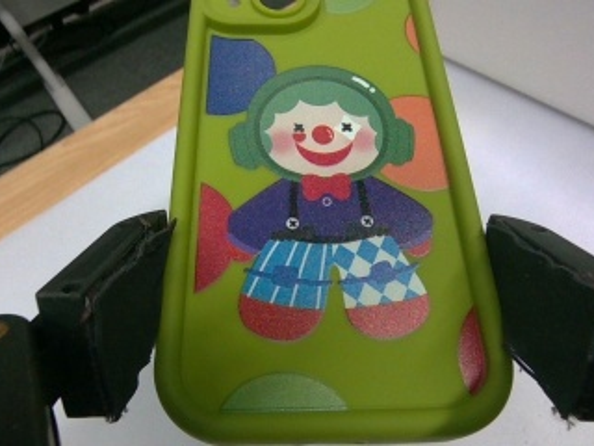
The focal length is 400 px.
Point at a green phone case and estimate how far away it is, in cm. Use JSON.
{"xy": [329, 341], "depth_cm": 8.1}
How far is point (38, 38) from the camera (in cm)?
177.3
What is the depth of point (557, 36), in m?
0.243
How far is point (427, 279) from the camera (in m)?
0.086
